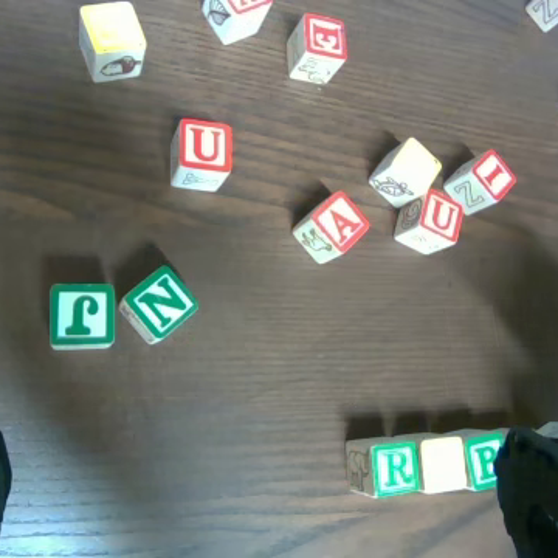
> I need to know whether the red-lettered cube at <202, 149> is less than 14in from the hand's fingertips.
yes
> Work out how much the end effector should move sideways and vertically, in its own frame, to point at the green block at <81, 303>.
left: 3.2in; down: 1.9in
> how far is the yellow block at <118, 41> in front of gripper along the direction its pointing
9.5in
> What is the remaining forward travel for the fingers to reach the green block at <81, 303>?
5.8in
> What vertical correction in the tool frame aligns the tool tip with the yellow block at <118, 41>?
up: 2.7in
